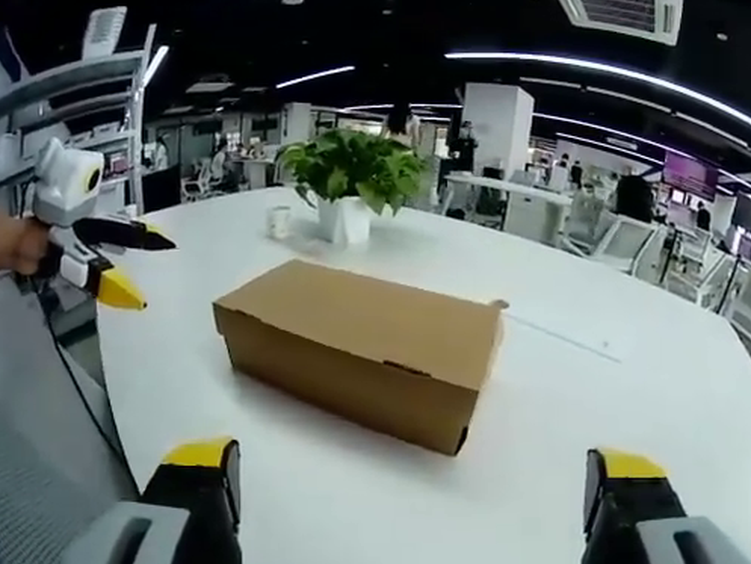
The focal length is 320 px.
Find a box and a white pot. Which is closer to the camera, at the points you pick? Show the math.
Box: pixel (390, 356), depth ≈ 26.1 cm
White pot: pixel (343, 218), depth ≈ 77.1 cm
Depths: 26.1 < 77.1
Closer: box
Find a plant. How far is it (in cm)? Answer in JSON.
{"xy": [340, 165], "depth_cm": 69.5}
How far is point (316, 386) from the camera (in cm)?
30.0
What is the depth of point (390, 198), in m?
0.79
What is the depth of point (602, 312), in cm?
59.7
